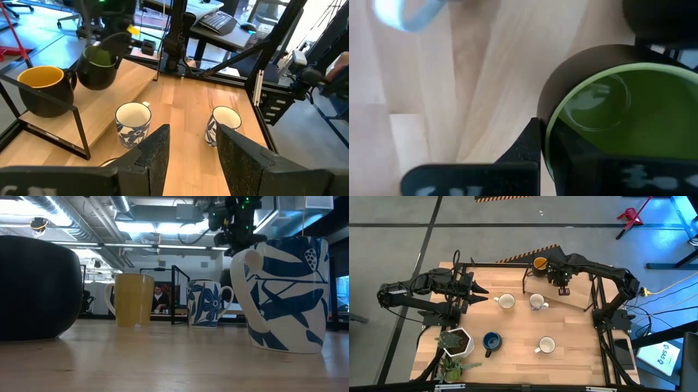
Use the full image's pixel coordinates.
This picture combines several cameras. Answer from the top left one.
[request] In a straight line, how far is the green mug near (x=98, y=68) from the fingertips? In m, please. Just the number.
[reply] 0.394
